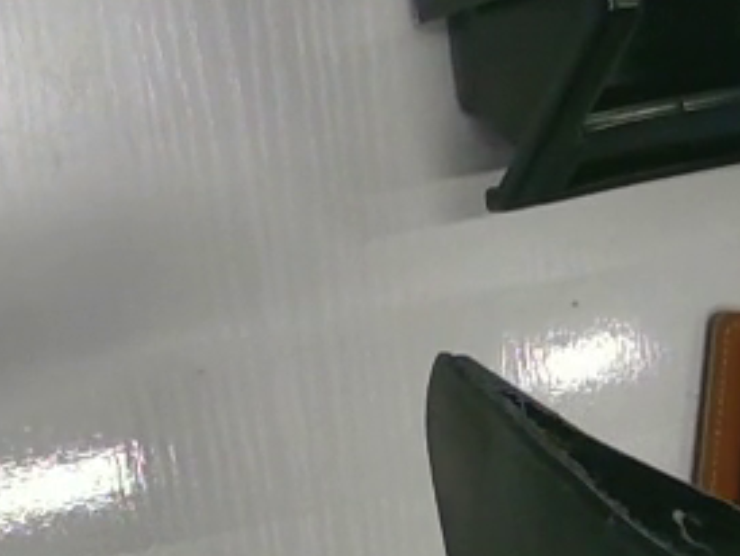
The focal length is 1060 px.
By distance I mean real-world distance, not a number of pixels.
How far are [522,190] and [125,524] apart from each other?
0.410ft

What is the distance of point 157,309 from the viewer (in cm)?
25.7

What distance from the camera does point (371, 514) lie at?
285 millimetres

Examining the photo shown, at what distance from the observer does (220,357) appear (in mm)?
264

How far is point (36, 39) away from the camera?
0.239 m

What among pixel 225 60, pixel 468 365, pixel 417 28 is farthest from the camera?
pixel 417 28

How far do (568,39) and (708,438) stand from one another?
0.152 metres

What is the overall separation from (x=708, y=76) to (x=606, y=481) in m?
0.236

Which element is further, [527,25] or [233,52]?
[233,52]

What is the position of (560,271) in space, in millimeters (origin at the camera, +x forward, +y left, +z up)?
(304, -51, 2)

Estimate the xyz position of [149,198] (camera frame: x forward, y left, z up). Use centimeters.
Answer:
(25.4, 5.4, 2.0)

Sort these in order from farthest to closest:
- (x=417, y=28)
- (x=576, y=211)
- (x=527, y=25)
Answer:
(x=576, y=211) > (x=417, y=28) > (x=527, y=25)

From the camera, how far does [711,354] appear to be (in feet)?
1.064

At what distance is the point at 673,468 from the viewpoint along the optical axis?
324 mm

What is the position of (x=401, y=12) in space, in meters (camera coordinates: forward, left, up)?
(0.277, -0.008, 0.069)

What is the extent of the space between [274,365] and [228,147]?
5.7cm

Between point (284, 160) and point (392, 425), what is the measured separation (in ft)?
0.249

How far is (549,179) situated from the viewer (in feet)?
0.821

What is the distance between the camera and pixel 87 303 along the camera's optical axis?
0.249m

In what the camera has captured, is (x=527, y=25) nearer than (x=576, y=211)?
Yes

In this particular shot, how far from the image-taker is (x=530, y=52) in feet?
0.776

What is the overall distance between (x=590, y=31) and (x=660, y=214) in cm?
11.6

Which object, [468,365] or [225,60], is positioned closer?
[468,365]
